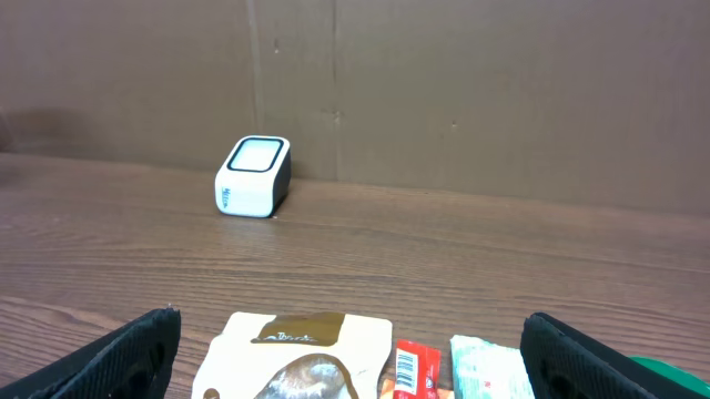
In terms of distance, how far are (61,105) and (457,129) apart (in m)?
0.77

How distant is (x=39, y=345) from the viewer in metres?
0.32

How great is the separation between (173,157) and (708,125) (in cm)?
86.7

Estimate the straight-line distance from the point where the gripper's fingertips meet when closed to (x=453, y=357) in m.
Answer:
0.23

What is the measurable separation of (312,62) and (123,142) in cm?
43.7

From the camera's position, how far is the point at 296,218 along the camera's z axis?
526 mm

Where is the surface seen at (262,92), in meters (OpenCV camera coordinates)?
(-0.151, -0.179, 0.610)

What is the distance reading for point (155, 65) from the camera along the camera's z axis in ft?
2.08

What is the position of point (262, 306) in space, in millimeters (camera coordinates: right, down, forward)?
(-90, 109, 363)

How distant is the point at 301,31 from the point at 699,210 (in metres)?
0.66

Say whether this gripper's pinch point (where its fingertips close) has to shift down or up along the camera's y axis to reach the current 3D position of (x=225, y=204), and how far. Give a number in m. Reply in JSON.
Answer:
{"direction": "up", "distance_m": 0.026}

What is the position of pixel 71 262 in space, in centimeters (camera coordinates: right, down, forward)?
(-33.5, 7.7, 42.6)

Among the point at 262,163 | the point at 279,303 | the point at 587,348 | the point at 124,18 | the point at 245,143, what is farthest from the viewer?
the point at 124,18

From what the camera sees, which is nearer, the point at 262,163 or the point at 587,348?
the point at 587,348

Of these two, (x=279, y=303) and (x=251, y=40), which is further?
(x=251, y=40)

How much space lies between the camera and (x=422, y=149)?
0.59 metres

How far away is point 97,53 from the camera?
0.65 metres

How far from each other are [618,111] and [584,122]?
0.04 m

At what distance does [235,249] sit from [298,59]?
1.039 feet

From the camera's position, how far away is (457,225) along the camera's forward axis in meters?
0.51

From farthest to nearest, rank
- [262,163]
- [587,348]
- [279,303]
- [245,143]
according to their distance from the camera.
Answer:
[245,143] > [262,163] > [279,303] > [587,348]

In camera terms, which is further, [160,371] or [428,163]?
[428,163]

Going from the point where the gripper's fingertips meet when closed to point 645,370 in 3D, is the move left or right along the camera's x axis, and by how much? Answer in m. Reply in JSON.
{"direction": "right", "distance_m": 0.052}

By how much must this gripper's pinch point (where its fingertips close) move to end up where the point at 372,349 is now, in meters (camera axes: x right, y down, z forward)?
(0.017, 0.085, 0.190)

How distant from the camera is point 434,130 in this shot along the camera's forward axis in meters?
0.57

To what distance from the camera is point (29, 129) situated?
2.492 ft

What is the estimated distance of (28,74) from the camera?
0.70 m
